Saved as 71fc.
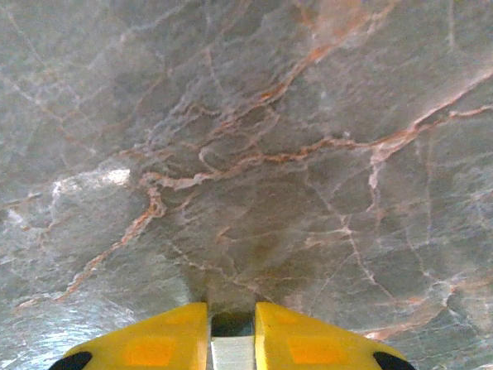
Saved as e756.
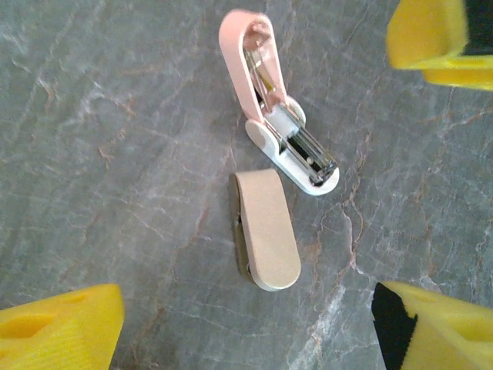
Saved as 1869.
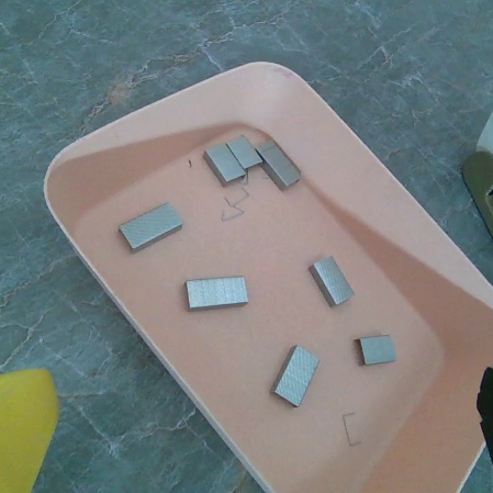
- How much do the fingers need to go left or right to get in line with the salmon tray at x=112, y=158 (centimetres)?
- 6 cm to the left
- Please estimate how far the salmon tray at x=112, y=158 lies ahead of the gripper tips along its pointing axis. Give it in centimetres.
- roughly 10 cm
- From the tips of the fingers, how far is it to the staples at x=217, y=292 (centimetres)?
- roughly 10 cm
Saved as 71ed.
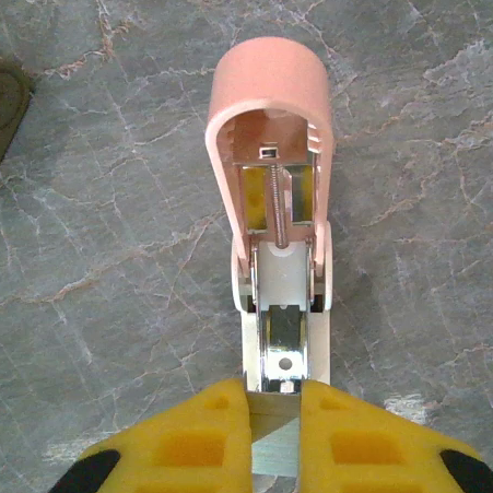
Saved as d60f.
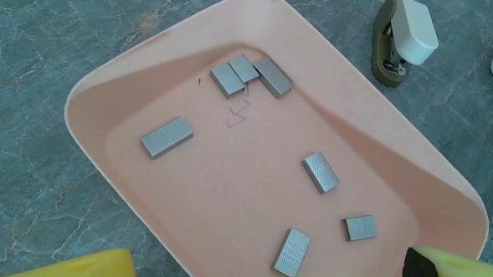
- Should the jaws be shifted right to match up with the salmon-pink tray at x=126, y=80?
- no
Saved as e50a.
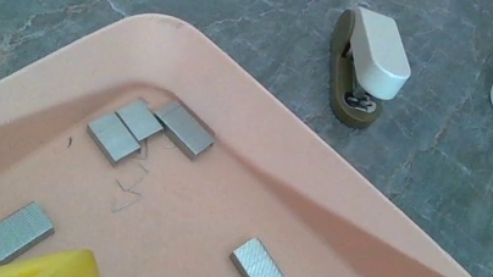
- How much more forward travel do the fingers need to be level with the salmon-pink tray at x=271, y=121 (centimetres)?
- roughly 10 cm
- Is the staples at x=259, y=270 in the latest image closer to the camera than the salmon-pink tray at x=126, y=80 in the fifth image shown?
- no
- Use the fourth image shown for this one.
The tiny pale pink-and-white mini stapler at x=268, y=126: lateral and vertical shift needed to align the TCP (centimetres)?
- 0 cm to the left; 6 cm up
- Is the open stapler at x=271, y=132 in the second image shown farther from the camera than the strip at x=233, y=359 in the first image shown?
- yes
